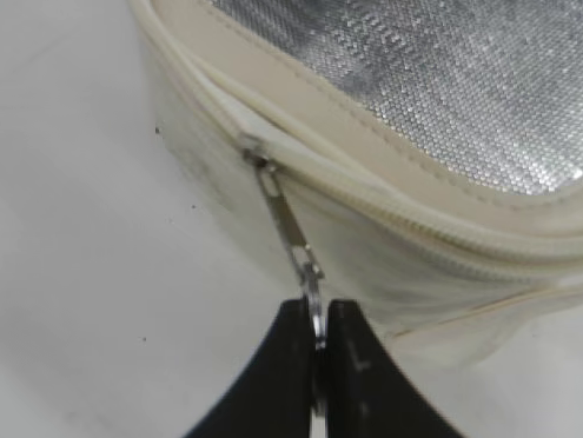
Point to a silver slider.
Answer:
(272, 185)

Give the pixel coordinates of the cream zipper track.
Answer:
(424, 231)

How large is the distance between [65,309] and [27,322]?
0.66 inches

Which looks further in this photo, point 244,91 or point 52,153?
point 52,153

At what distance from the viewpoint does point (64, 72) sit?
33.0cm

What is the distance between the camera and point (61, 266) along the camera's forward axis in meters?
0.276

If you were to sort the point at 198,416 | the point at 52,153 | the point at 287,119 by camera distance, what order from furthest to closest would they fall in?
the point at 52,153 → the point at 198,416 → the point at 287,119

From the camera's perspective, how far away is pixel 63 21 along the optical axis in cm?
34.8

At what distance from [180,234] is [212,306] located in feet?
0.131

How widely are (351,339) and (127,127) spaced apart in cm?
24.0

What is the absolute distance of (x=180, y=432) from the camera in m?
0.238

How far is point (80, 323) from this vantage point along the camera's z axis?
26.3 centimetres

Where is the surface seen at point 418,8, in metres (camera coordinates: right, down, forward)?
(0.034, -0.056, 0.150)

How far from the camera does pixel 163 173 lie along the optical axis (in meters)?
0.294

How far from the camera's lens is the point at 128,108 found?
0.314 metres

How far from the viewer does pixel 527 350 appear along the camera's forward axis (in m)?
0.240

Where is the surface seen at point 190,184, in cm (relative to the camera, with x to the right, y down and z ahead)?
(-5.0, -1.7, 29.0)

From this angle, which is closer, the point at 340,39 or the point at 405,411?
the point at 405,411

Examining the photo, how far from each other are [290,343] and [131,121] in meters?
0.239
